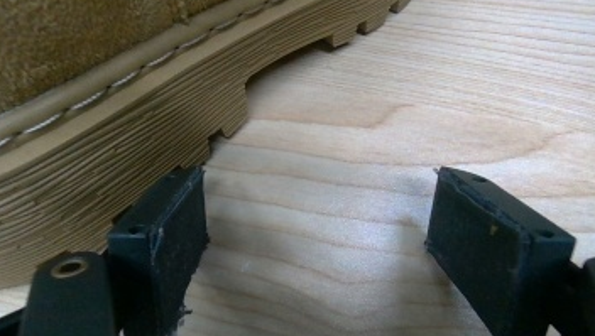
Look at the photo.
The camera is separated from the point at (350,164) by 11.9 centimeters.
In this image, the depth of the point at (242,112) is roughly 11.8 centimeters.
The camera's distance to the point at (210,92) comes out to 9.9 centimeters.
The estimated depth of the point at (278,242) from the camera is 10.5 centimeters.
